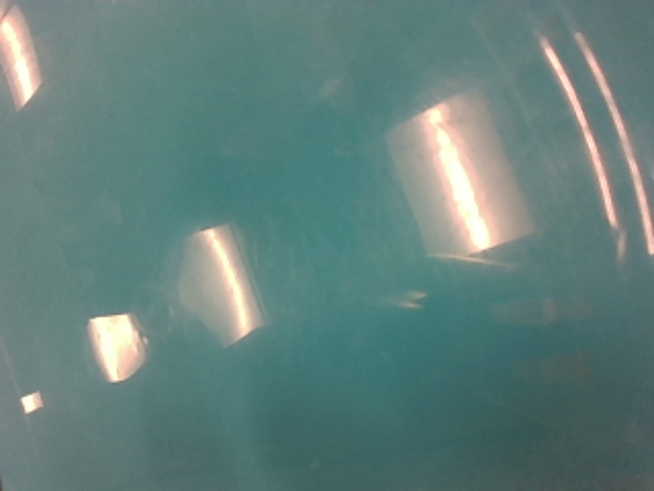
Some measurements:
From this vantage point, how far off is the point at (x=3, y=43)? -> ~122mm
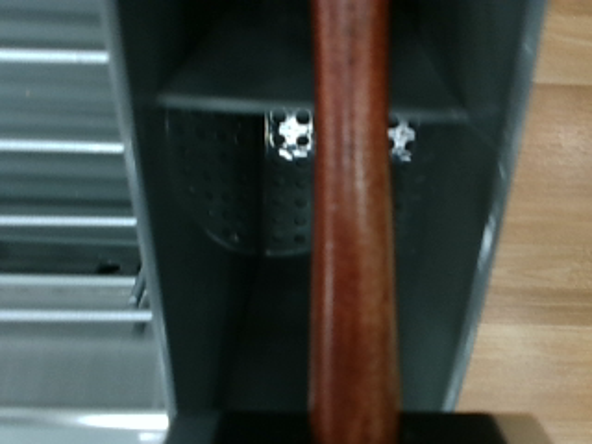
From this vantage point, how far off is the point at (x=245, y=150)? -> ~163mm
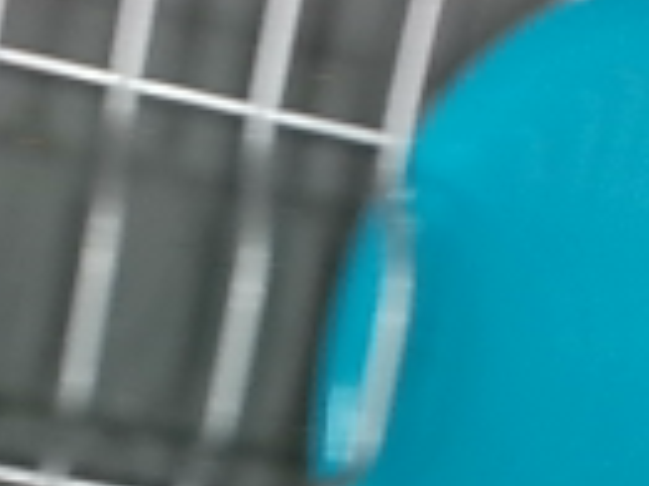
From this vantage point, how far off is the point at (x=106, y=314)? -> ~352mm
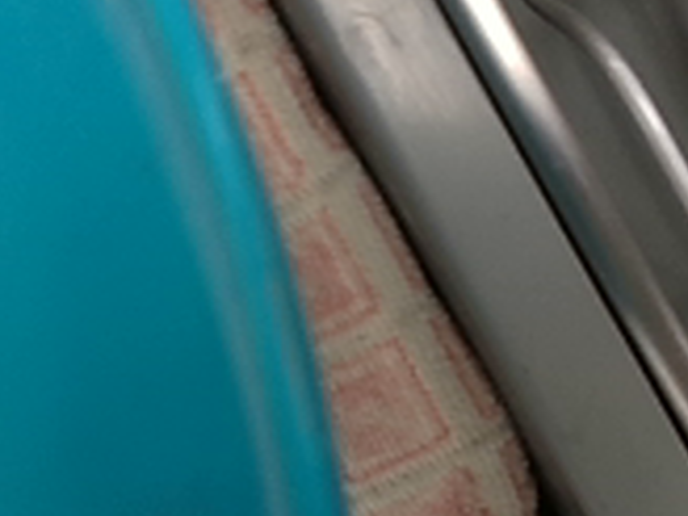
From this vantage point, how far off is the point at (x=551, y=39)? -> ~256mm
